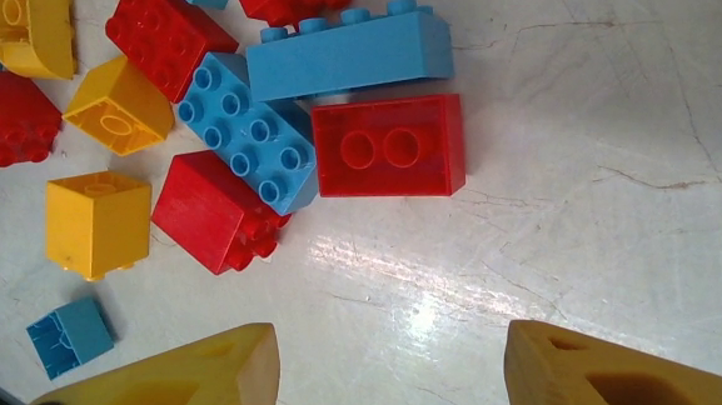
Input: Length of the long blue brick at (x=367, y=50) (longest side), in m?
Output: That's around 0.069 metres.
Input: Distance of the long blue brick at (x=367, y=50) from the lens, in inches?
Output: 5.9 inches.
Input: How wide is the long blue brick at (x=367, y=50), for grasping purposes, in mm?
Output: Maybe 24 millimetres.
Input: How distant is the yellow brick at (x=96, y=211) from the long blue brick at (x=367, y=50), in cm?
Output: The distance is about 14.8 centimetres.
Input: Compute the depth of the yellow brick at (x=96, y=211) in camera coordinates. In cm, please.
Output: Looks like 21.4 centimetres.
